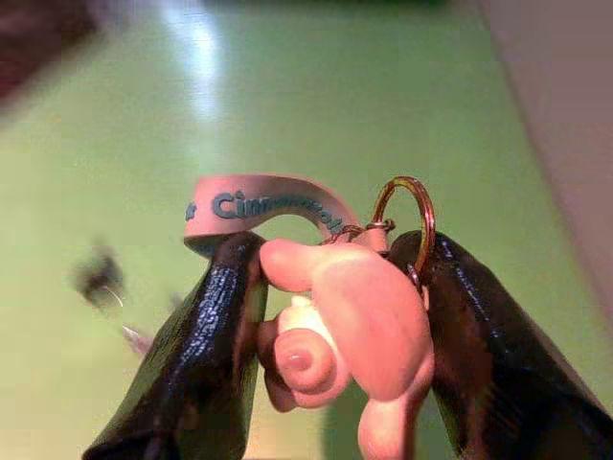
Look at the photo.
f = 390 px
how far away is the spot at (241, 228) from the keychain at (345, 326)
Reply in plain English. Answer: About 4.1 cm.
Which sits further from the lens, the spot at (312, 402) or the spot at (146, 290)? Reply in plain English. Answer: Probably the spot at (146, 290).
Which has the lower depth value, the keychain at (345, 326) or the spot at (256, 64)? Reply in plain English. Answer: It's the keychain at (345, 326).
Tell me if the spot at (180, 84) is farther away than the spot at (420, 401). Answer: Yes
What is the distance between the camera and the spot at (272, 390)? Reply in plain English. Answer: I'd estimate 8.3 cm.
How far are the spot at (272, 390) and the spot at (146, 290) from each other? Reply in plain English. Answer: 13.7 cm or so.
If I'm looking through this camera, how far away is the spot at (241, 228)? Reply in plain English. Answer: Somewhere near 9.9 cm.
